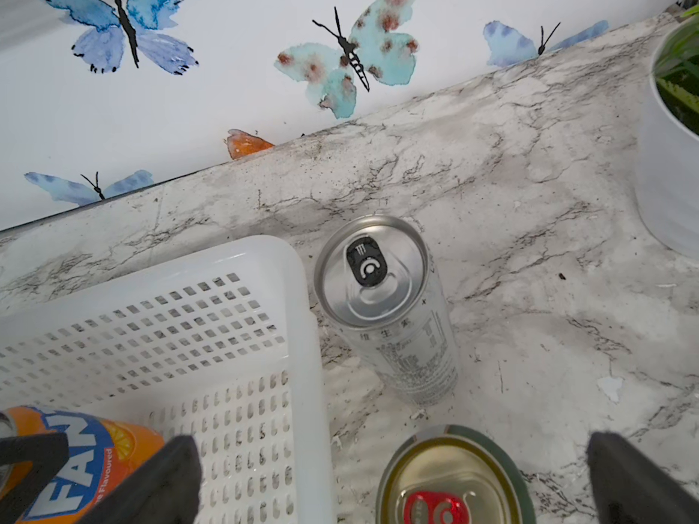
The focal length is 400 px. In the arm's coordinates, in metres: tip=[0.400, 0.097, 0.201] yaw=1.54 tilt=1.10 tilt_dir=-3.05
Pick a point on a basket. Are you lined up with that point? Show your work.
Basket: pixel (183, 347)
Where the gripper would land if lowered vertically: (434, 495)
Offset right in the image ≈ -0.191 m
Offset up in the image ≈ 0.096 m
Image right, in the arm's axes = (cos(yaw), sin(yaw)) = (cos(1.54), sin(1.54)) = (0.031, 1.000)
Image up, in the arm's axes = (-sin(yaw), cos(yaw)) = (-1.000, 0.031)
Move = offset right × image right + offset up × image up = -0.191 × (0.031, 1.000) + 0.096 × (-1.000, 0.031) = (-0.102, -0.188) m
New position = tip + move = (0.400, 0.097) + (-0.102, -0.188) = (0.298, -0.091) m
Length of the move = √((-0.102)² + (-0.188)²) = 0.214 m
Lined up (within 0.02 m)? 0.214 ≥ 0.02, so no
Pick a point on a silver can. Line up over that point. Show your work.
Silver can: pixel (375, 275)
Where the gripper would land if lowered vertically: (434, 495)
Offset right in the image ≈ -0.016 m
Offset up in the image ≈ 0.076 m
Image right, in the arm's axes = (cos(yaw), sin(yaw)) = (cos(1.54), sin(1.54)) = (0.031, 1.000)
Image up, in the arm's axes = (-sin(yaw), cos(yaw)) = (-1.000, 0.031)
Move = offset right × image right + offset up × image up = -0.016 × (0.031, 1.000) + 0.076 × (-1.000, 0.031) = (-0.076, -0.014) m
New position = tip + move = (0.400, 0.097) + (-0.076, -0.014) = (0.324, 0.083) m
Length of the move = √((-0.076)² + (-0.014)²) = 0.077 m
Lined up to begin with (within 0.02 m)? 0.077 ≥ 0.02, so no
